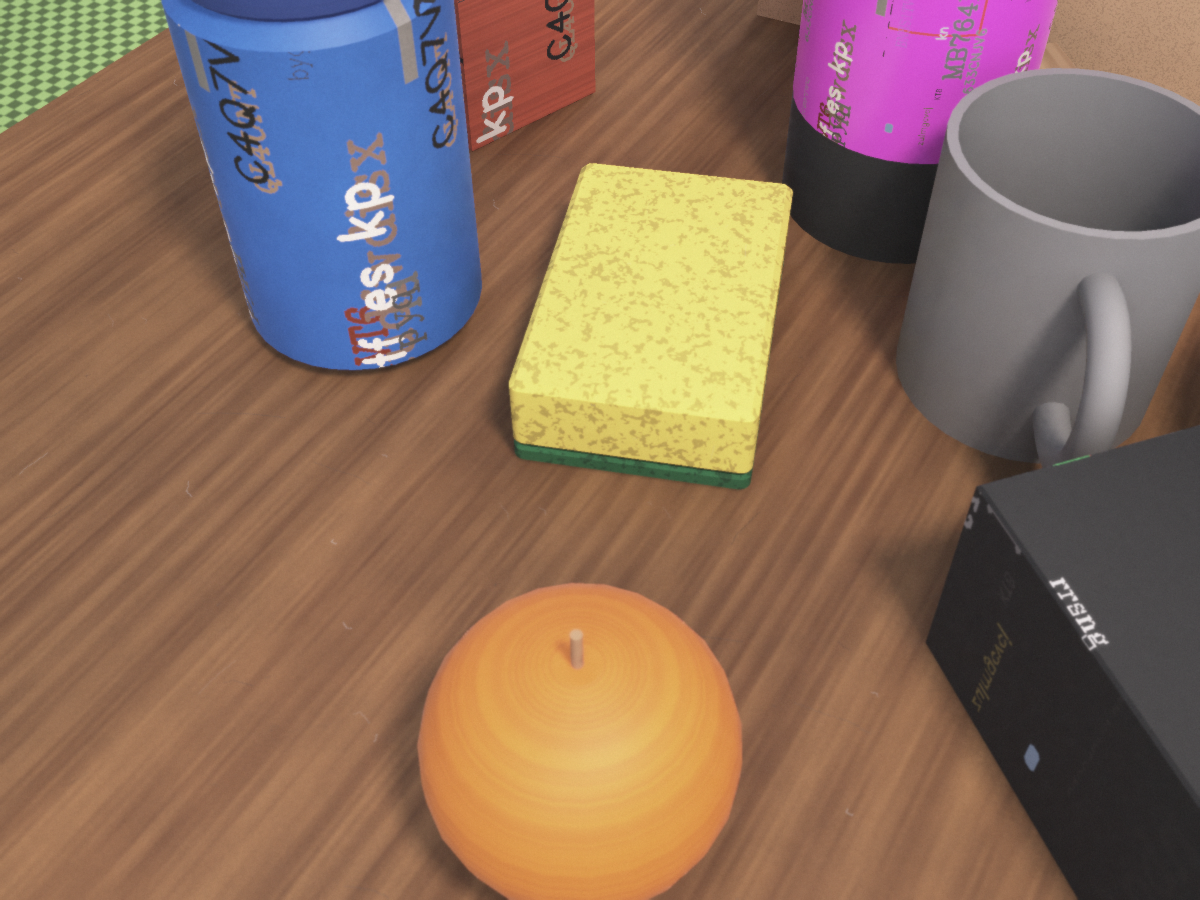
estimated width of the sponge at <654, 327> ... 68mm
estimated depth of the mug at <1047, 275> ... 320mm
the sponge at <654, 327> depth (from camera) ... 362mm
